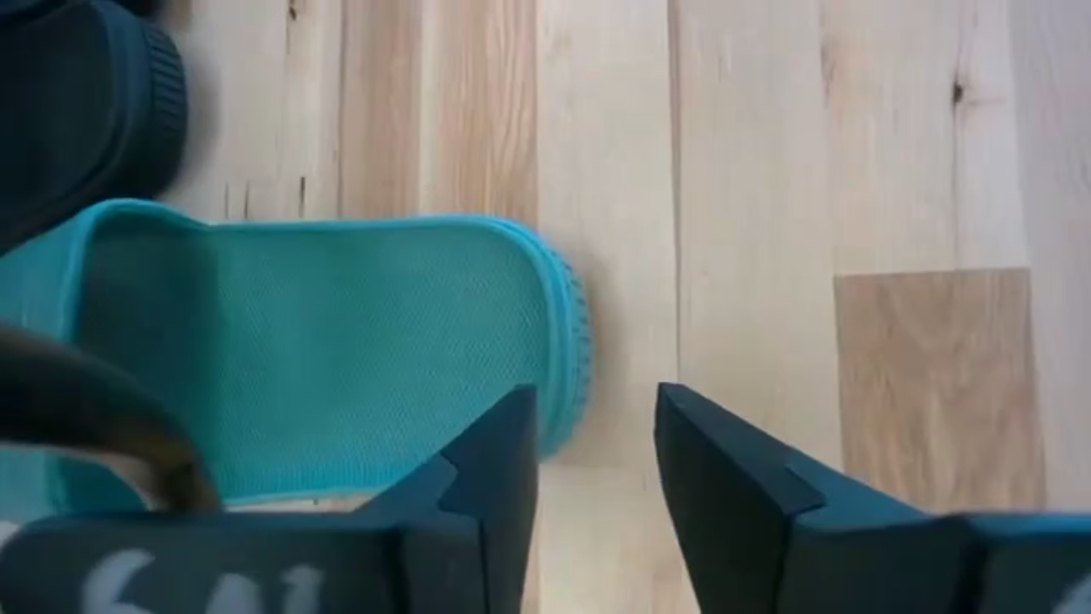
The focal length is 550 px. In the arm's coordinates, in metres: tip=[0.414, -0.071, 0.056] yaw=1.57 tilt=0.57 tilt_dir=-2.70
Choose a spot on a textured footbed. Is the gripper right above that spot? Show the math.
Textured footbed: pixel (328, 340)
Spot straight below the gripper: (638, 405)
Error right in the picture: about -0.096 m
Error up in the picture: about 0.021 m
Picture right, in the arm's axes = (cos(yaw), sin(yaw)) = (cos(1.57), sin(1.57)) = (0.001, 1.000)
Picture up, in the arm's axes = (-sin(yaw), cos(yaw)) = (-1.000, 0.001)
Move = error right * picture right + error up * picture up = -0.096 * (0.001, 1.000) + 0.021 * (-1.000, 0.001) = (-0.021, -0.096) m
Goal = tip + move = (0.414, -0.071) + (-0.021, -0.096) = (0.393, -0.167) m
Distance to move = sqrt((-0.021)^2 + (-0.096)^2) = 0.098 m
Lined up (within 0.02 m)? 0.098 >= 0.02, so no
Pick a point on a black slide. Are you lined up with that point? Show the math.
Black slide: pixel (92, 75)
Spot straight below the gripper: (638, 405)
Error right in the picture: about -0.207 m
Error up in the picture: about 0.130 m
Picture right, in the arm's axes = (cos(yaw), sin(yaw)) = (cos(1.57), sin(1.57)) = (0.001, 1.000)
Picture up, in the arm's axes = (-sin(yaw), cos(yaw)) = (-1.000, 0.001)
Move = error right * picture right + error up * picture up = -0.207 * (0.001, 1.000) + 0.130 * (-1.000, 0.001) = (-0.130, -0.207) m
Goal = tip + move = (0.414, -0.071) + (-0.130, -0.207) = (0.284, -0.278) m
Distance to move = sqrt((-0.130)^2 + (-0.207)^2) = 0.244 m
Lined up (within 0.02 m)? 0.244 >= 0.02, so no
